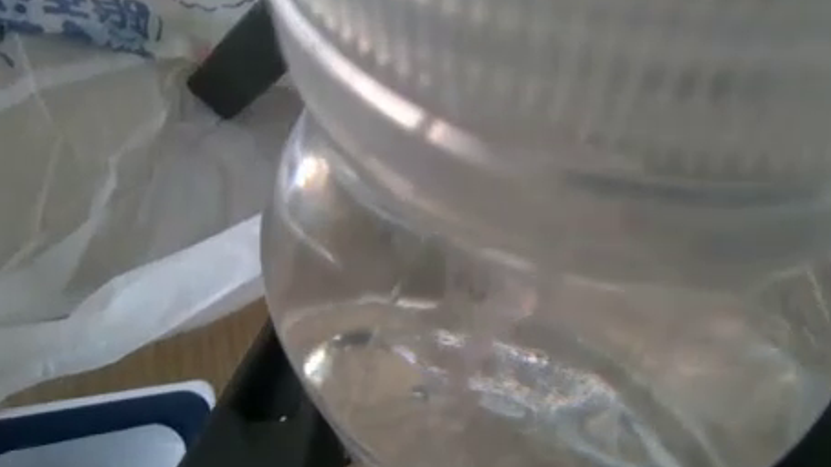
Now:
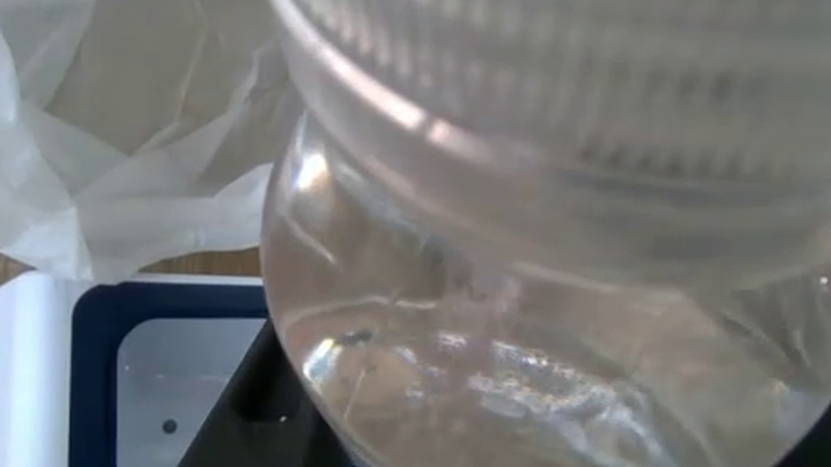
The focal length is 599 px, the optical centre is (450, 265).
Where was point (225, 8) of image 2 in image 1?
[78, 117]
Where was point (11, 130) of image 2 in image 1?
out of view
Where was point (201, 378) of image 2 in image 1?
out of view
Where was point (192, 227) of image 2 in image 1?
[40, 357]
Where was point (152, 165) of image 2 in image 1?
[11, 288]
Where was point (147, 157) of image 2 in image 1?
[4, 282]
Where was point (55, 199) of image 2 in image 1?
out of view
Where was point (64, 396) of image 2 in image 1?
out of view
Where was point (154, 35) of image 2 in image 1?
[4, 158]
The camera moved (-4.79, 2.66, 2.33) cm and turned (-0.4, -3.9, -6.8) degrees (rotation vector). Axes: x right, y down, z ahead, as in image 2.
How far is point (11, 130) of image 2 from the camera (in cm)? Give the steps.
Match in image 1: out of view, so can't triangulate
Depth by eye ~ 12.9 cm
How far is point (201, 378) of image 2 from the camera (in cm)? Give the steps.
Match in image 1: out of view, so can't triangulate
Depth by eye ~ 18.1 cm
